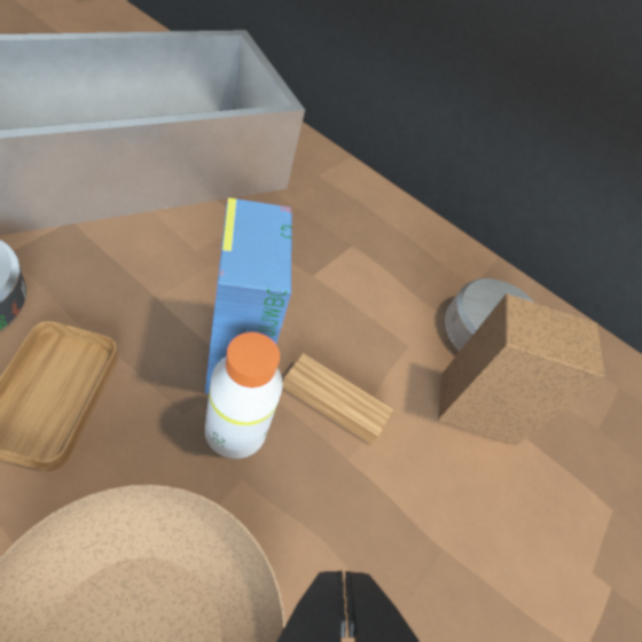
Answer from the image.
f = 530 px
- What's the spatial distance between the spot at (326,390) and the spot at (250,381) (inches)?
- around 4.4 inches
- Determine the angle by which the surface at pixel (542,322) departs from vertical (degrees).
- around 90 degrees
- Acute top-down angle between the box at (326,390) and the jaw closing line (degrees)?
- around 28 degrees
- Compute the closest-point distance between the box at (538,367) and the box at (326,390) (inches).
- around 1.7 inches
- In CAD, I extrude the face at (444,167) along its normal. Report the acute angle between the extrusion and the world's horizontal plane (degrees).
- around 0 degrees
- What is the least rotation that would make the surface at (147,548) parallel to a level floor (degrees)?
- around 32 degrees
